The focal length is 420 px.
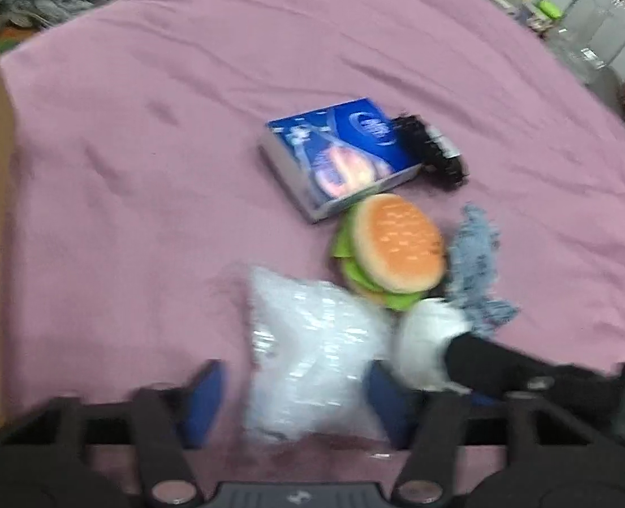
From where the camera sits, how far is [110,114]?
7.51 inches

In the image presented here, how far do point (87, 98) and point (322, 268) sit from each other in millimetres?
152

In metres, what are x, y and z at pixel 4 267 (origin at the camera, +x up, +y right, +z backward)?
(-0.005, -0.131, -0.144)

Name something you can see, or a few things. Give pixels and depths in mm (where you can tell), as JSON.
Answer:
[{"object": "clear bag", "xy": [311, 350]}, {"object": "bed", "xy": [144, 129], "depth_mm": 195}]

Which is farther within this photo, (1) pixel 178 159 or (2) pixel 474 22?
(2) pixel 474 22

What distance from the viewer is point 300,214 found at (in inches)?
7.96

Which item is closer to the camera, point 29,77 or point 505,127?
point 29,77

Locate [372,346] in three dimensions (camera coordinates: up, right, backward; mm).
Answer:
(-35, 23, -155)

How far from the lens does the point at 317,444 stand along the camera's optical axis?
0.156 meters

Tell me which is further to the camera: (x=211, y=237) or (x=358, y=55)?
(x=358, y=55)

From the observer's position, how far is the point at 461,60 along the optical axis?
0.327m

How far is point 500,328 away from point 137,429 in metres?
0.198

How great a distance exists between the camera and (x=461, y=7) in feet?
1.284

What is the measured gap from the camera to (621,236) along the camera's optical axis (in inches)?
12.34

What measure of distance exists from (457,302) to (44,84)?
0.240 metres

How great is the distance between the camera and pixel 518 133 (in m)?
0.311

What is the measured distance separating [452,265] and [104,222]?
158mm

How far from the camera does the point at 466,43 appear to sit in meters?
0.346
